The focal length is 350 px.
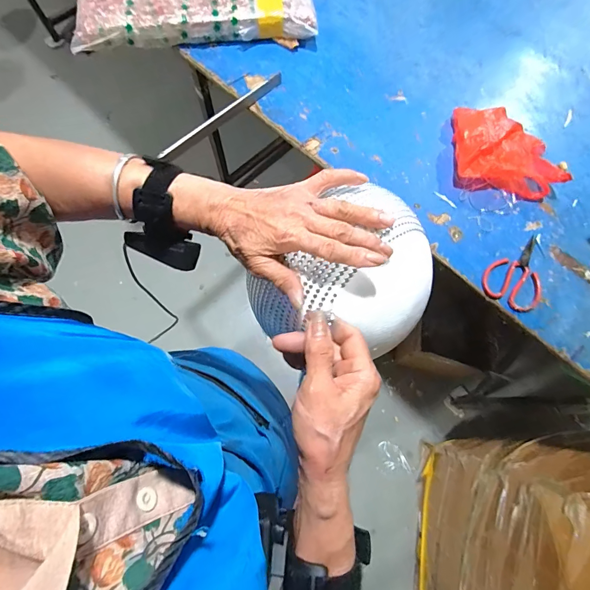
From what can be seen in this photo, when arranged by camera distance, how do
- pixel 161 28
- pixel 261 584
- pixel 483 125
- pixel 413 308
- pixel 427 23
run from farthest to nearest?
1. pixel 427 23
2. pixel 161 28
3. pixel 483 125
4. pixel 413 308
5. pixel 261 584

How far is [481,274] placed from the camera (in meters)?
0.643

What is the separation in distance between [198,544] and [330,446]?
3.68 inches

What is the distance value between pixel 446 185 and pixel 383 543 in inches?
46.98

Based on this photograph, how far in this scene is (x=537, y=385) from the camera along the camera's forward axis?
1.244m

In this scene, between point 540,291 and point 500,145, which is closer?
point 540,291

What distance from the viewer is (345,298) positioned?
0.298 metres

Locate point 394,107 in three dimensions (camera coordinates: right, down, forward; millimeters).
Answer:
(223, -419, 788)

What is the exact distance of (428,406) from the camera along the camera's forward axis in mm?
1269

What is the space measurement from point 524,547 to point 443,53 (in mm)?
1094

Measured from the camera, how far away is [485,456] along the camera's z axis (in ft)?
2.828

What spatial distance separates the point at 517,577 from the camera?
0.657 meters

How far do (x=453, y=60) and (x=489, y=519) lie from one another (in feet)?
3.459

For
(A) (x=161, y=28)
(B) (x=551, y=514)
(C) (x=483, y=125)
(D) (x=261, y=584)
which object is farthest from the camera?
(A) (x=161, y=28)

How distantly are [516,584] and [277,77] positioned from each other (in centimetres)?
111.9

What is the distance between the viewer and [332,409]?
238 mm

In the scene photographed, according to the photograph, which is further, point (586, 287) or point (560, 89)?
point (560, 89)

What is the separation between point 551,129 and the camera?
0.772 meters

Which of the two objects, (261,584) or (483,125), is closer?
(261,584)

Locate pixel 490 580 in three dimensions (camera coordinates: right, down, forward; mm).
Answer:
(385, 563, 694)

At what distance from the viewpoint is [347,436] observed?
0.237 meters

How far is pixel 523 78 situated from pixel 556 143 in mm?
189

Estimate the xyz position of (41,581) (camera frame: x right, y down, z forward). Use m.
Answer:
(-0.097, 0.110, 0.136)
